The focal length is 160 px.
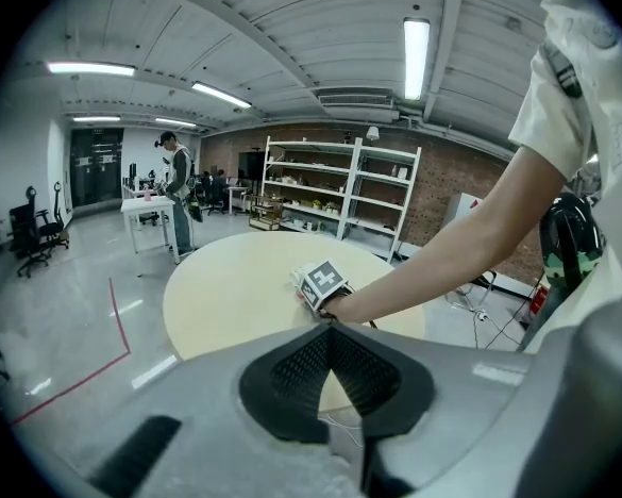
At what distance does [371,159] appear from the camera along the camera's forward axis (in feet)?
8.811

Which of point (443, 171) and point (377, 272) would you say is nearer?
point (377, 272)

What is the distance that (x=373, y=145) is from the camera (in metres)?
2.604

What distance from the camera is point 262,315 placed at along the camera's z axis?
0.411 m

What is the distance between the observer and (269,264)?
0.665 m

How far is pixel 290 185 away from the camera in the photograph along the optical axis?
3.057 meters

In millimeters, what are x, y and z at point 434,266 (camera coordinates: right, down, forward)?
(166, 25, 181)

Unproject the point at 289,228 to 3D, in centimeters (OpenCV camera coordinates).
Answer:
(-47.6, -46.2, 354.6)

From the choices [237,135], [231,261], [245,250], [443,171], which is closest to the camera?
[231,261]

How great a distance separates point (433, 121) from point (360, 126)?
55.99 inches

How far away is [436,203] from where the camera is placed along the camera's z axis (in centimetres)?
238.6

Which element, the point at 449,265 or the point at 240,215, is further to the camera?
the point at 240,215

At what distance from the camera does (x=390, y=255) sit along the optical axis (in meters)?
2.514

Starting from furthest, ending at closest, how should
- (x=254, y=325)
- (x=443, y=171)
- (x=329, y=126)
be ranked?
(x=329, y=126) → (x=443, y=171) → (x=254, y=325)

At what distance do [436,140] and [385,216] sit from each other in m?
1.775

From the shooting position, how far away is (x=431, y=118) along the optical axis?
6.405 ft

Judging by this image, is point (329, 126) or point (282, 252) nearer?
point (282, 252)

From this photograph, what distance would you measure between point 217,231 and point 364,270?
10.068 ft

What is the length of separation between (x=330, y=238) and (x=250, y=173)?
3588mm

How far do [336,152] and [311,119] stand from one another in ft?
3.462

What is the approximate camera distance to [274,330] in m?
0.373

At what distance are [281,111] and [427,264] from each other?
479.7cm

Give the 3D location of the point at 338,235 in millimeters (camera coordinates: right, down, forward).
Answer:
(498, -241, 2843)
